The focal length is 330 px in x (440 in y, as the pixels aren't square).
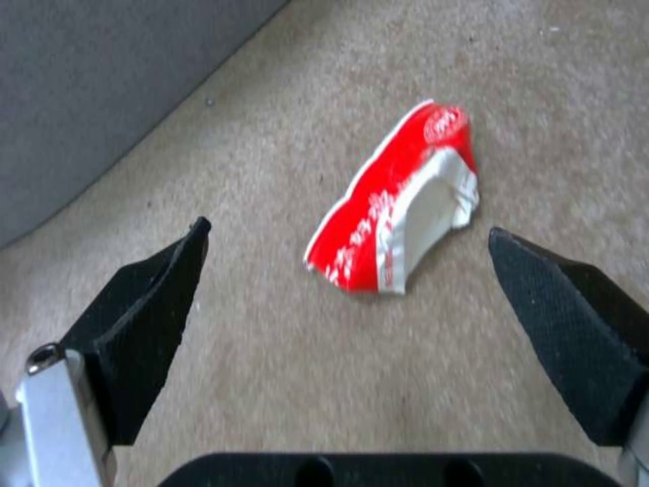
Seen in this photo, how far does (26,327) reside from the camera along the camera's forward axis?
0.36 metres

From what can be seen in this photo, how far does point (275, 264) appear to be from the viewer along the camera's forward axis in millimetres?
326

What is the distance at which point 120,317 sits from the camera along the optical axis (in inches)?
3.05

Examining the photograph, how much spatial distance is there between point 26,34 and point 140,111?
11.5 centimetres

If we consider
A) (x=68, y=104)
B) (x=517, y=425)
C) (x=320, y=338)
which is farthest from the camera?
(x=68, y=104)

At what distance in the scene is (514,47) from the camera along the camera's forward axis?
1.095 feet

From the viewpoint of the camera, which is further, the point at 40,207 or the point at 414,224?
the point at 40,207

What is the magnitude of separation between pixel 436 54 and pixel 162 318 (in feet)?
1.15

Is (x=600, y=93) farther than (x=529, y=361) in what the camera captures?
Yes

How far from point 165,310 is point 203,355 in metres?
0.24

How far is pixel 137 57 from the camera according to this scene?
36.2 centimetres

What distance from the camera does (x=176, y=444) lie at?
0.29 metres

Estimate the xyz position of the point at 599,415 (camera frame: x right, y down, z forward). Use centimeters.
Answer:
(6.4, 3.0, 7.8)

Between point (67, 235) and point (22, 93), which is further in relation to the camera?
point (67, 235)

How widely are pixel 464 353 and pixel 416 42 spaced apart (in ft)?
0.83

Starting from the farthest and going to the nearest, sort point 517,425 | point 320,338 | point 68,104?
point 68,104 > point 320,338 > point 517,425

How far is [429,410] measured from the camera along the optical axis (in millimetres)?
256

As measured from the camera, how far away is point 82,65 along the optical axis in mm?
334

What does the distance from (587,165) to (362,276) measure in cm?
20.8

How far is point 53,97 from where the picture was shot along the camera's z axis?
0.34 metres

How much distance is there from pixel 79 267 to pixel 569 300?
456 millimetres

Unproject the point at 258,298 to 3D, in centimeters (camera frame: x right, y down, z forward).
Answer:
(-6.6, 3.7, 31.9)

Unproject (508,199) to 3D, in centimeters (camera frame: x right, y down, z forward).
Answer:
(15.8, -3.1, 29.0)
